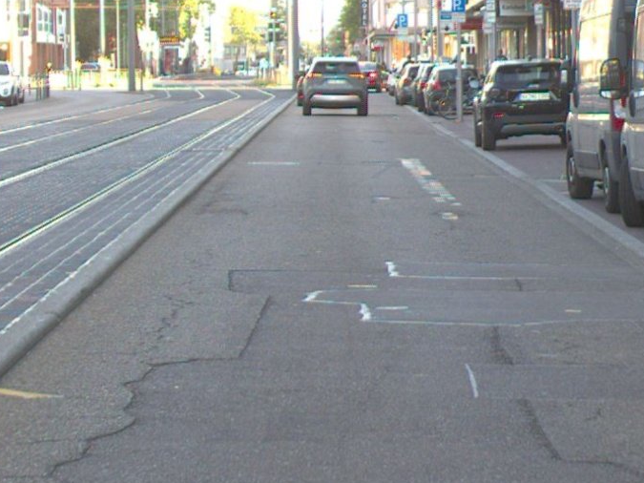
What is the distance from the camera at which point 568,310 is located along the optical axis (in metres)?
20.2

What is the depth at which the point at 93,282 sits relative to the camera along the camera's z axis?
20972 mm

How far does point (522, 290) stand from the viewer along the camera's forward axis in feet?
71.8

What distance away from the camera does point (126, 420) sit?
13.8 meters

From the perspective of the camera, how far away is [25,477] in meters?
12.0
